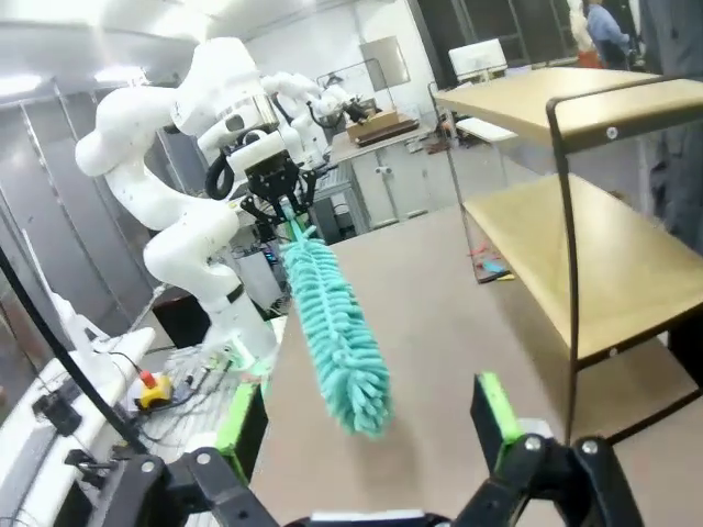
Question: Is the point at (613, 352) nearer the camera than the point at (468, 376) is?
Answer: yes

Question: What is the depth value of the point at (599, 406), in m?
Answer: 0.389

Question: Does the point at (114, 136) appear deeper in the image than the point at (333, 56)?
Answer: no

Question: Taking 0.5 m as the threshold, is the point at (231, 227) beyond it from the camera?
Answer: yes

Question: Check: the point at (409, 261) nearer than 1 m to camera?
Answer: yes

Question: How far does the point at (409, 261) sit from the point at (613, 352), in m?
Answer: 0.605

